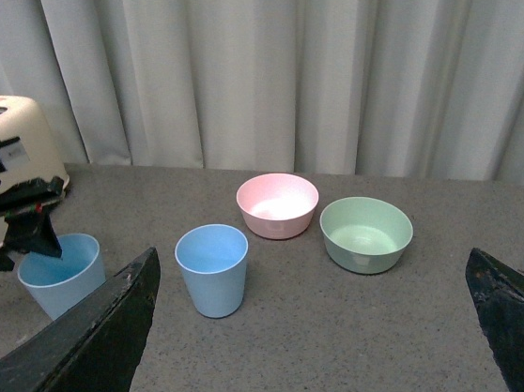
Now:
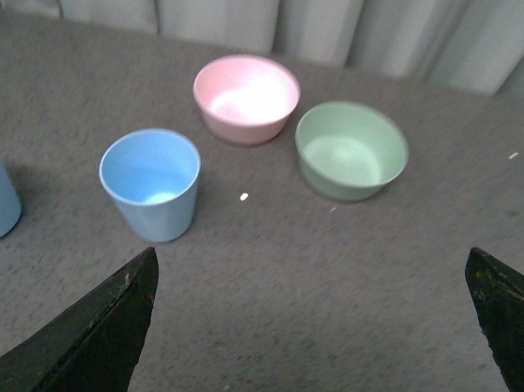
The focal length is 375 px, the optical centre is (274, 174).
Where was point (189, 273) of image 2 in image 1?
[242, 340]
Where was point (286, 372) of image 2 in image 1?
out of view
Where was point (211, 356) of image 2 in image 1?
out of view
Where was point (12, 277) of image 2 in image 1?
hidden
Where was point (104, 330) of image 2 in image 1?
on the gripper
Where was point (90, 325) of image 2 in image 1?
on the gripper
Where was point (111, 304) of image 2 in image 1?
on the gripper
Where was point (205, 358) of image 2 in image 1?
out of view
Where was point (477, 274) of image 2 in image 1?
on the gripper
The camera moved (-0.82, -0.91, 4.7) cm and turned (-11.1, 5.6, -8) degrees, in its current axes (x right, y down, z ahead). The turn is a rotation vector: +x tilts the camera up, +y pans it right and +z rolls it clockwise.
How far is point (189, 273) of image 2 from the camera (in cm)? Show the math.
Same point in image 1: (242, 340)
Lens distortion: small
With the camera's turn undone = (242, 340) rotated by (11.1, -5.6, 8) degrees = (191, 253)
Shift in y = 253 - 273 = -20 px
Pixels from centre = 253 - 174 = 79 px
Depth = (focal length * move down - pixels from centre * move ahead) / shift = (375 * (-0.91) - 79 * 4.7) / (-20) = (-341.25 - 371.3) / (-20) = -712.55 / (-20) = 35.6 cm
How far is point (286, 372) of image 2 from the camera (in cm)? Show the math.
Same point in image 1: out of view, so can't triangulate
Depth by eye ~ 31.4 cm
